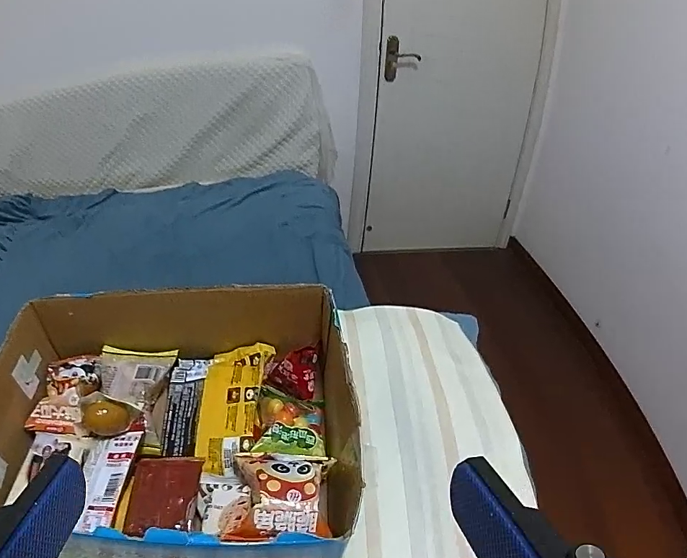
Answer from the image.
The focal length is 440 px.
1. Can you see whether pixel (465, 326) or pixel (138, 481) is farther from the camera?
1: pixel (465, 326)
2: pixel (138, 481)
1
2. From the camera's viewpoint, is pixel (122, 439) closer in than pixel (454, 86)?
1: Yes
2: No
1
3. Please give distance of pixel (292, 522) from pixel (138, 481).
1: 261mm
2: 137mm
2
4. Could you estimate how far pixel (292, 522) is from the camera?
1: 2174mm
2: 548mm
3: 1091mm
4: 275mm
4
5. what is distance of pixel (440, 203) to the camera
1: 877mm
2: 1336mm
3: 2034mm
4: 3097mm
3
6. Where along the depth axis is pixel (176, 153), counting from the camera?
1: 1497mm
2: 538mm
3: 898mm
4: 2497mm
1
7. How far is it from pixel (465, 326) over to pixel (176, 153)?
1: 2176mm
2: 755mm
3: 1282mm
3
